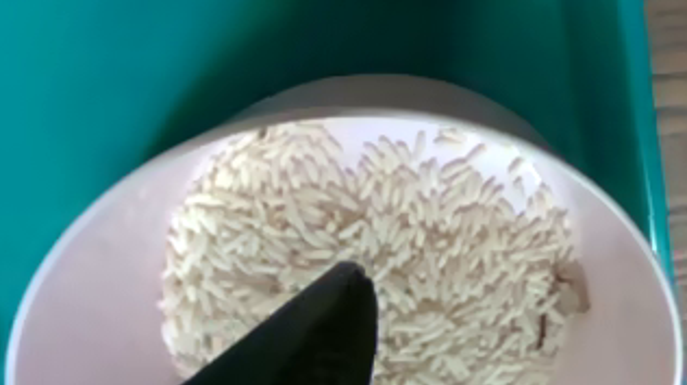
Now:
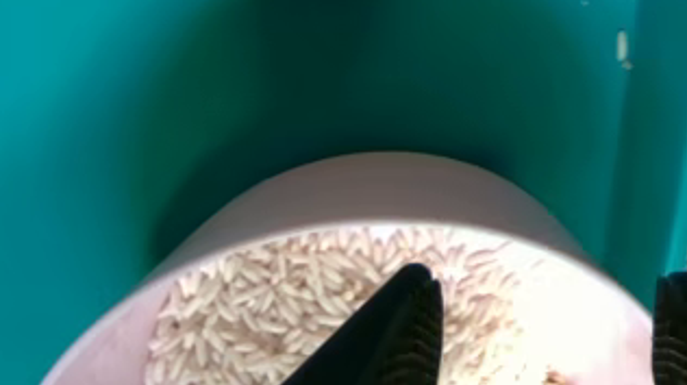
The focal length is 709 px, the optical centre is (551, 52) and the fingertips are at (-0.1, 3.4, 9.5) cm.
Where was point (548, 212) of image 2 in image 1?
[515, 115]
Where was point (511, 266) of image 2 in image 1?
[489, 170]
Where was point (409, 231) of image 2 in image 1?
[376, 155]
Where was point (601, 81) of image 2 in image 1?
out of view
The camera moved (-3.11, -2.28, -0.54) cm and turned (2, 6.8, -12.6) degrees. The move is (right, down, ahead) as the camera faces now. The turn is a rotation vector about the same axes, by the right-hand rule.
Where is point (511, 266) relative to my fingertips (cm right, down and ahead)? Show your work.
Same point in image 1: (489, 170)
Lens distortion: small
With the camera's turn undone = (489, 170) rotated by (-2, -6.8, 12.6) degrees = (375, 172)
Parallax in x = 375 - 511 = -136 px
Pixels from centre = 375 - 551 = -176 px
Depth = (focal length · move right - pixels from centre · move ahead) / parallax = (709 · (-3.11) - (-176) · (-0.54)) / (-136) = (-2204.99 - 95.04) / (-136) = -2300.03 / (-136) = 16.9 cm
Right of the camera = (x - centre x) · depth / focal length = (511 - 551) · 16.9 / 709 = -1.0 cm
Down from the camera = (y - centre y) · depth / focal length = (266 - 52) · 16.9 / 709 = 5.1 cm
From the fingertips = (right, down, depth) - fingertips = (-1.0, 5.1, 16.9) - (-0.1, 3.4, 9.5) = (-0.9, 1.7, 7.4) cm
If I closed now, would that point be between the fingertips? no
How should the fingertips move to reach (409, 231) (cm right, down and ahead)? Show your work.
Same point in image 1: (376, 155)
Lens distortion: small
With the camera's turn undone = (376, 155) rotated by (-2, -6.8, 12.6) degrees = (261, 133)
Parallax in x = 261 - 409 = -148 px
Pixels from centre = 261 - 551 = -290 px
Depth = (focal length · move right - pixels from centre · move ahead) / parallax = (709 · (-3.11) - (-290) · (-0.54)) / (-148) = (-2204.99 - 156.6) / (-148) = -2361.59 / (-148) = 16.0 cm
Right of the camera = (x - centre x) · depth / focal length = (409 - 551) · 16.0 / 709 = -3.2 cm
Down from the camera = (y - centre y) · depth / focal length = (231 - 52) · 16.0 / 709 = 4.0 cm
From the fingertips = (right, down, depth) - fingertips = (-3.2, 4.0, 16.0) - (-0.1, 3.4, 9.5) = (-3.1, 0.6, 6.5) cm
If I closed now, would that point be between the fingertips? no
